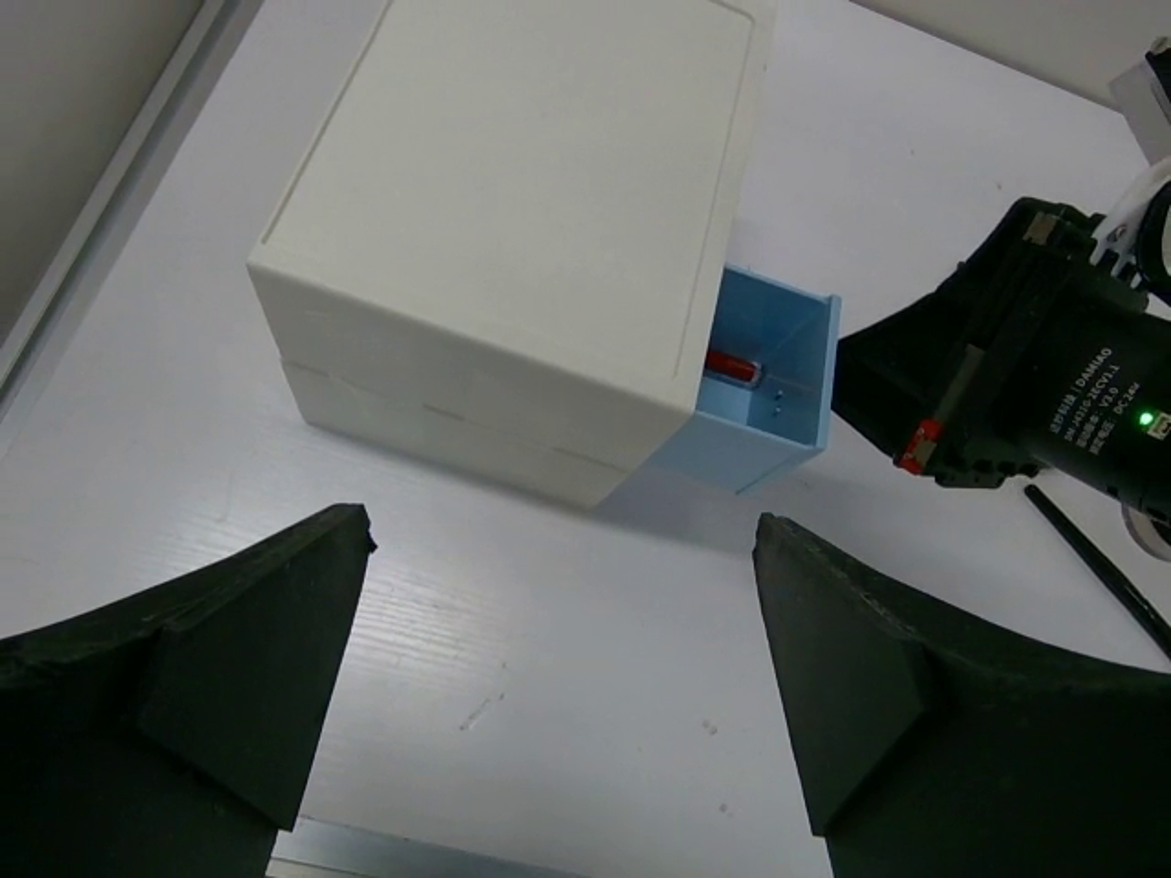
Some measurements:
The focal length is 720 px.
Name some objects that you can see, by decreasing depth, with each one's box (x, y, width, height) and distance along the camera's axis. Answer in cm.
- red object: [704, 349, 57, 35]; 33.6 cm
- white box with drawer: [249, 0, 527, 507]; 26.9 cm
- red object: [897, 419, 47, 57]; 25.1 cm

